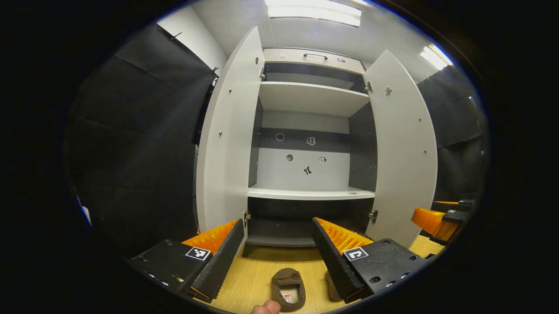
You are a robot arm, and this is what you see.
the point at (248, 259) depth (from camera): 37.4 centimeters
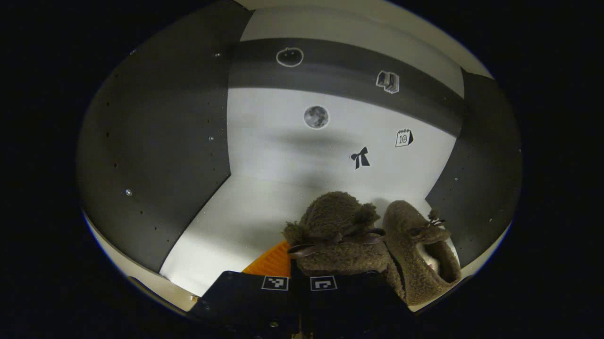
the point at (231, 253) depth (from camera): 15.2 centimeters
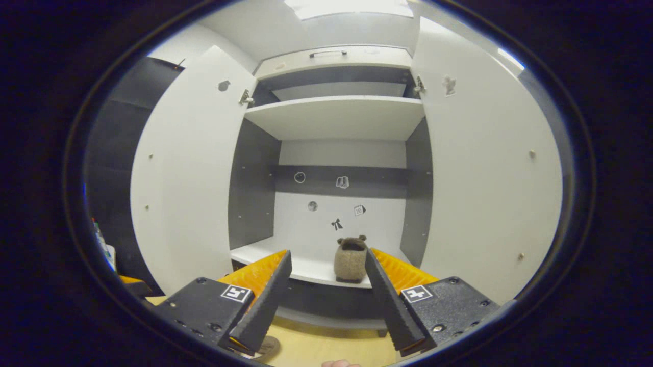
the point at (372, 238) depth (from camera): 52.3 centimeters
